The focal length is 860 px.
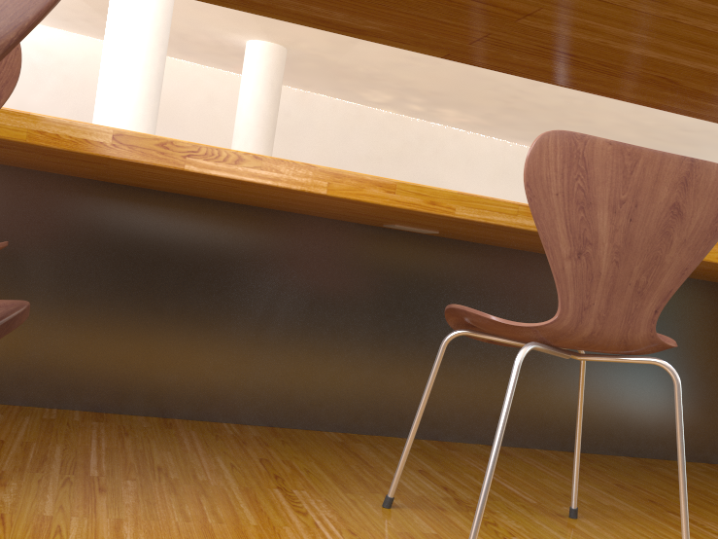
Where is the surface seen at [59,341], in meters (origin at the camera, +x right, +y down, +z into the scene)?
(-0.72, 0.17, 2.07)

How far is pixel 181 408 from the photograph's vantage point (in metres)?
2.16

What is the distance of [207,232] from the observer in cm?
216

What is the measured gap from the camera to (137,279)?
2.12m

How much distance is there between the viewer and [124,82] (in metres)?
5.90

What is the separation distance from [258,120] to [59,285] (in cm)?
697

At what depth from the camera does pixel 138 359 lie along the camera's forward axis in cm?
213

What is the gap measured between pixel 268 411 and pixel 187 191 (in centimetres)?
62

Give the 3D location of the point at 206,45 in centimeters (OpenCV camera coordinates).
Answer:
(-165, -242, 942)

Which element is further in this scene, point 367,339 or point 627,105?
point 627,105

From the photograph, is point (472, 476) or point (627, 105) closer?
point (472, 476)

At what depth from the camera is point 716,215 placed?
4.57 feet

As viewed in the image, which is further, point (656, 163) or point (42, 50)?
point (42, 50)

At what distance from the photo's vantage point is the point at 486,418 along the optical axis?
7.91 ft

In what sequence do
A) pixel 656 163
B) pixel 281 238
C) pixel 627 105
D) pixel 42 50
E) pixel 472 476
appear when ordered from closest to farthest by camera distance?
pixel 656 163
pixel 472 476
pixel 281 238
pixel 627 105
pixel 42 50

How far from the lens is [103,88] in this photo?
5940mm

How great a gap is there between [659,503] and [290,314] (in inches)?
39.6

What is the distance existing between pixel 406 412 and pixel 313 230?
0.56 m

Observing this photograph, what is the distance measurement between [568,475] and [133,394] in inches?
43.6

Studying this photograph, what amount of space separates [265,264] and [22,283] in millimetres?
579

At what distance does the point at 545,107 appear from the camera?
963 cm

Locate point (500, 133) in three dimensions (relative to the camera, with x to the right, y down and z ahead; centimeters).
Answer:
(185, -176, 1121)

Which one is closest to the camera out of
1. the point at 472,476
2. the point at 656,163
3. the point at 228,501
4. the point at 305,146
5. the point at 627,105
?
the point at 656,163
